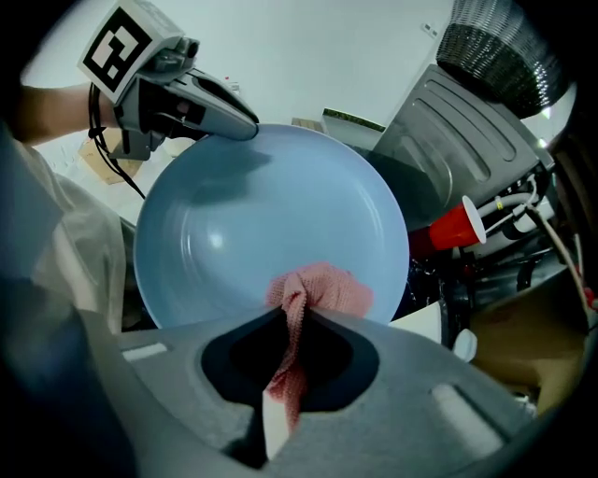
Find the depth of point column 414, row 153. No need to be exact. 390 millimeters
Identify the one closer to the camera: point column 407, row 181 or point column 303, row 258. point column 303, row 258
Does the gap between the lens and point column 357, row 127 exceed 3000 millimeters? no
